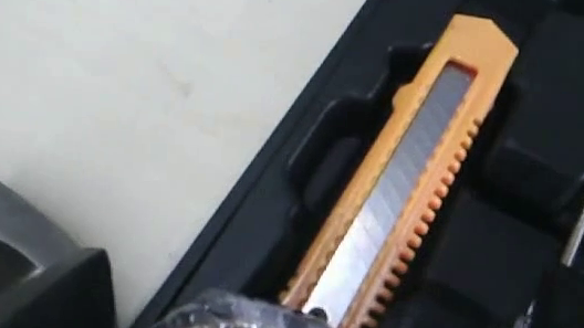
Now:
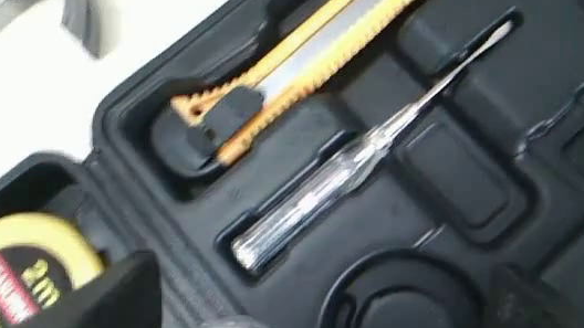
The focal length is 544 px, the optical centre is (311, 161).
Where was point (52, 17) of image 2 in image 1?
hidden
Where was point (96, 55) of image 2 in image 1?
out of view
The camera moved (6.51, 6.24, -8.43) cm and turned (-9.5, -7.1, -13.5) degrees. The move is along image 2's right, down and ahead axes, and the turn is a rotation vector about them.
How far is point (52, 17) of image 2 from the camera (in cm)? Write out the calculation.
In image 1: hidden, so can't triangulate
Estimated depth: about 25.2 cm
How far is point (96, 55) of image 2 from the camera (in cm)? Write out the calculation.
In image 1: out of view, so can't triangulate
Estimated depth: about 24.5 cm
